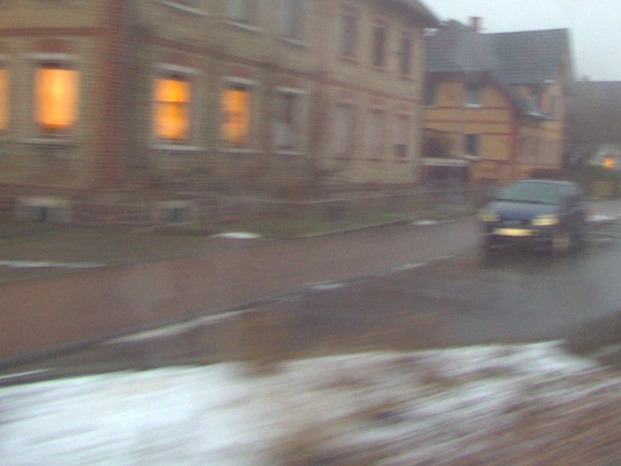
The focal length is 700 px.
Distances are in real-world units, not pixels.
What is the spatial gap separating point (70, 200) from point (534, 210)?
919 cm

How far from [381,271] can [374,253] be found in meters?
1.55

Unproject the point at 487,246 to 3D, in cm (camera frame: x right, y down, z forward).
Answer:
(348, 26, 1347)

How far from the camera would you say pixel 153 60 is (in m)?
14.8

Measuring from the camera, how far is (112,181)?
14232mm

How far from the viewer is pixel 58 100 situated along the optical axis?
50.1ft

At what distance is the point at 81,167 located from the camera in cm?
1448

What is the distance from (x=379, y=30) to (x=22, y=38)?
12953 millimetres

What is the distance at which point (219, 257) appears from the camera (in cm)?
1054

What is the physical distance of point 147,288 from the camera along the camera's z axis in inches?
327

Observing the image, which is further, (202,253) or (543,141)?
(543,141)

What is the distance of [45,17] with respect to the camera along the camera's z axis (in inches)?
574

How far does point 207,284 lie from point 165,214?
7.07 metres

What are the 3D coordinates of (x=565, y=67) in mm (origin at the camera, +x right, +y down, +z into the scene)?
(16640, -10329, 43538)

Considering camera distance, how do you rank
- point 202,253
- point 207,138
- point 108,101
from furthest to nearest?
1. point 207,138
2. point 108,101
3. point 202,253

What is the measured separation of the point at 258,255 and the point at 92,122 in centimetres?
536

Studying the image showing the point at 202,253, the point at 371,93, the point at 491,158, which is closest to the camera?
the point at 202,253

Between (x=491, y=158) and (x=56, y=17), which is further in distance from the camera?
(x=491, y=158)

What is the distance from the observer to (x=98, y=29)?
14.0 metres

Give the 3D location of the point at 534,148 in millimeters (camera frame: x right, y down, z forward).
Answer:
(13111, -4721, 39457)

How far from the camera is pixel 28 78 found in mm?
14856

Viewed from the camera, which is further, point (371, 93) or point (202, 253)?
point (371, 93)

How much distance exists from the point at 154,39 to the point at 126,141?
7.14 feet
